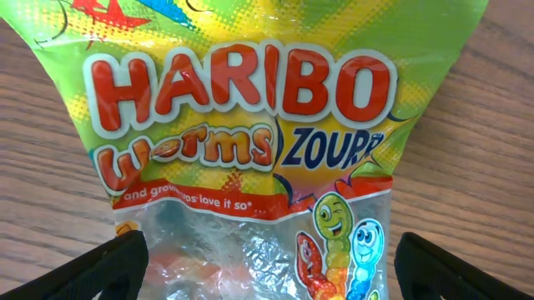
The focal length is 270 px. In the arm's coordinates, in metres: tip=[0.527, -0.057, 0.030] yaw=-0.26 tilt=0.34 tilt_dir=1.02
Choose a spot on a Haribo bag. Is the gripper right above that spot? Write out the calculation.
Haribo bag: pixel (249, 125)
Where the gripper would land: (259, 209)
Gap right in the image ≈ -0.005 m
Gap up in the image ≈ 0.042 m
Image right, in the arm's axes = (cos(yaw), sin(yaw)) = (cos(-0.26), sin(-0.26)) = (0.966, -0.257)
Image up, in the arm's axes = (-sin(yaw), cos(yaw)) = (0.257, 0.966)
Move = gap right × image right + gap up × image up = -0.005 × (0.966, -0.257) + 0.042 × (0.257, 0.966) = (0.006, 0.042) m
Target = tip + move = (0.527, -0.057) + (0.006, 0.042) = (0.533, -0.015) m
Length of the move = √(0.006² + 0.042²) = 0.042 m
Lined up (within 0.02 m)? 0.042 ≥ 0.02, so no
